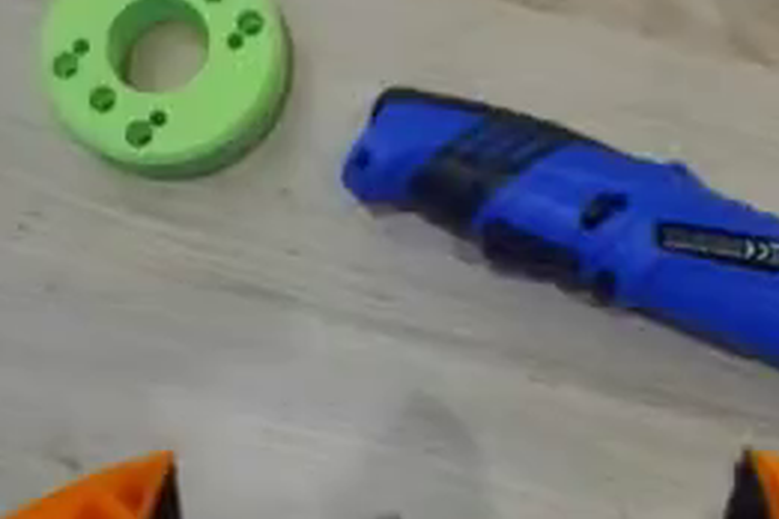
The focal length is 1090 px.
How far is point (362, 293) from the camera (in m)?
0.407
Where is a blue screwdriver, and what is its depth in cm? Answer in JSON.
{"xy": [586, 216], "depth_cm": 36.4}
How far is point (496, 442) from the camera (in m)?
0.399
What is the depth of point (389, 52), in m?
0.419
